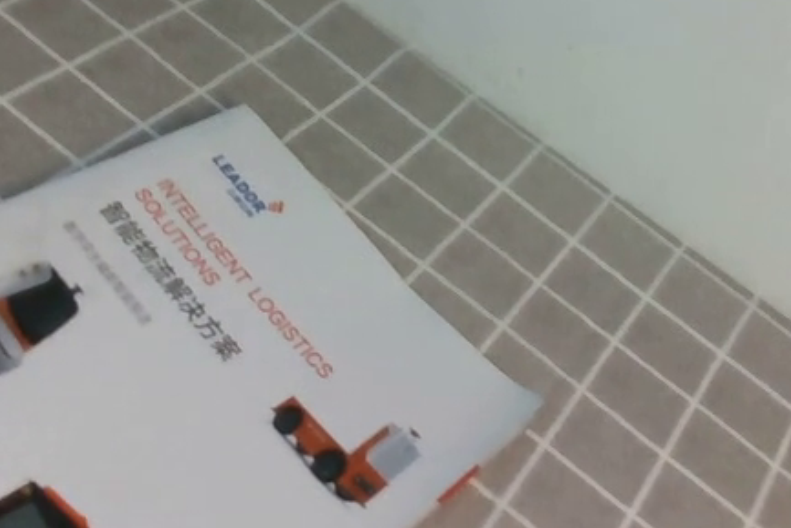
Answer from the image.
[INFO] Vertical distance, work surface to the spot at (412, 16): 16 millimetres
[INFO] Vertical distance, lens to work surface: 393 millimetres
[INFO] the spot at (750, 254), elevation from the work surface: 22 millimetres
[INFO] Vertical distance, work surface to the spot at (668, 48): 99 millimetres
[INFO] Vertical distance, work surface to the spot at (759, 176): 67 millimetres
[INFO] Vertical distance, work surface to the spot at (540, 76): 37 millimetres
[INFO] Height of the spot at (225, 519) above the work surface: 0 millimetres
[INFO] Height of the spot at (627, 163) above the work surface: 23 millimetres
